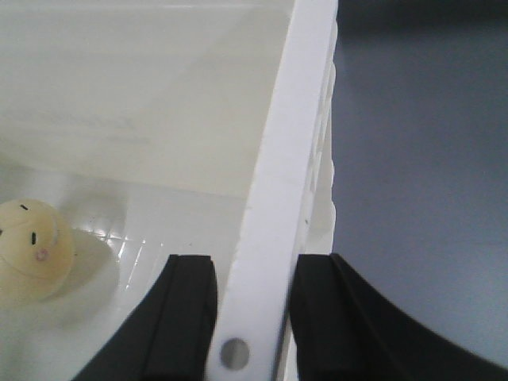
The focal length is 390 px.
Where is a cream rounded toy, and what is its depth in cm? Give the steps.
Location: (36, 234)
Endpoints: (37, 201), (37, 300)
Span in the image = 300 - 201 = 99 px
True span ≈ 7.7 cm
Depth = focal length * true span / span in the image = 390 * 7.7 / 99 = 30.3 cm
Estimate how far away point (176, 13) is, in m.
0.16
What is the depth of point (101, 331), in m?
0.32
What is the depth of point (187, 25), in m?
0.17
